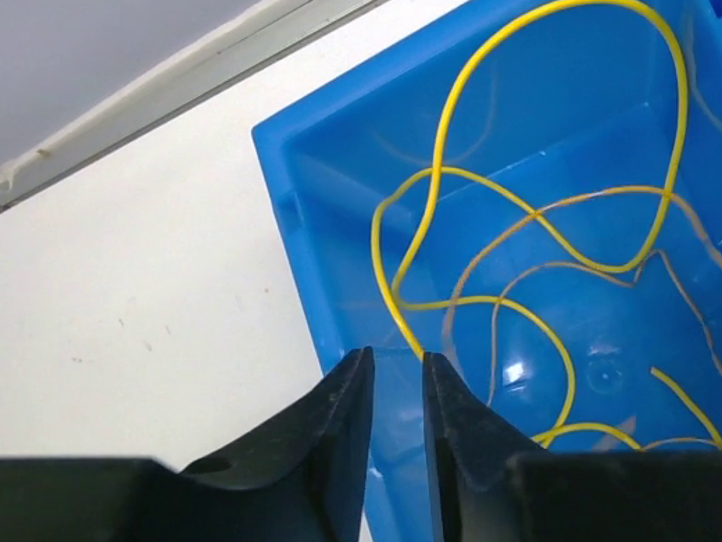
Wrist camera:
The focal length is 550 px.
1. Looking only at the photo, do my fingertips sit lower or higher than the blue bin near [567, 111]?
Lower.
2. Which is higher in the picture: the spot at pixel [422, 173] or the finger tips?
The spot at pixel [422, 173].
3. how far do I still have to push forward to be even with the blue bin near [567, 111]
4.9 in.
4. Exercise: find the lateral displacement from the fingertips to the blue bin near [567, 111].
2.7 in right.
